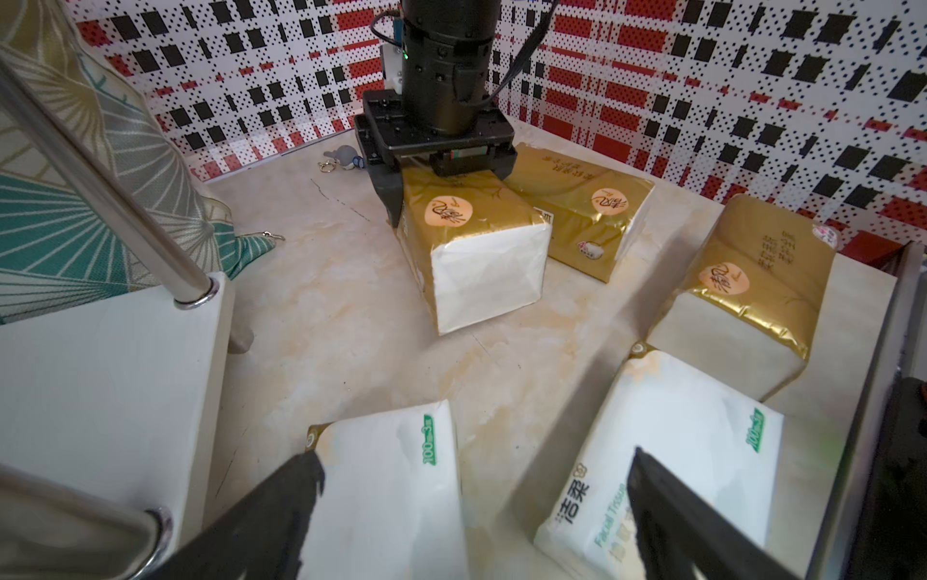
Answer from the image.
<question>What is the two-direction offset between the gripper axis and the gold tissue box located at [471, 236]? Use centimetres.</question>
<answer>0.2 centimetres right; 2.8 centimetres up</answer>
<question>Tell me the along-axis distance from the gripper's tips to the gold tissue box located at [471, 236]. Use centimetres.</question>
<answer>11.6 centimetres</answer>
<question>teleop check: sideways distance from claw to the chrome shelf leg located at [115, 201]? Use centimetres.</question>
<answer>20.3 centimetres left</answer>
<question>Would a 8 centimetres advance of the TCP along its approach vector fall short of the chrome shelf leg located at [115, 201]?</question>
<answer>Yes</answer>
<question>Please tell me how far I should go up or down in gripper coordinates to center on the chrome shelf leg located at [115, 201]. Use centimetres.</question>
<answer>4.5 centimetres up</answer>
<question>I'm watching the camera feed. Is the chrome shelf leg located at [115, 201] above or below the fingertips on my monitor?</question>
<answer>Above</answer>
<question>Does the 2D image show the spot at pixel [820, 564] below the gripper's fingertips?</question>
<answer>Yes</answer>
